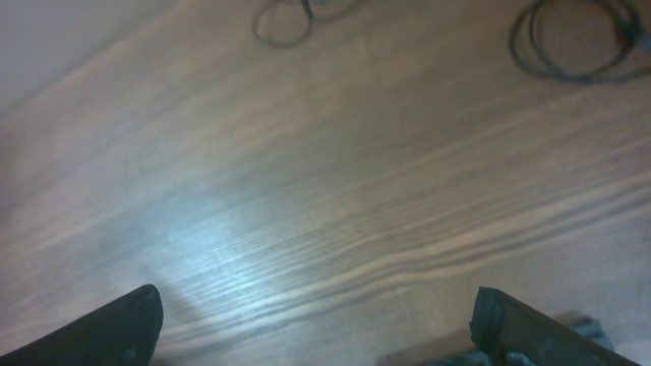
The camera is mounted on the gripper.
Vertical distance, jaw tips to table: 13.2 inches
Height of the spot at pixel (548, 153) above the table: 0.0 inches
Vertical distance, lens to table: 17.0 inches
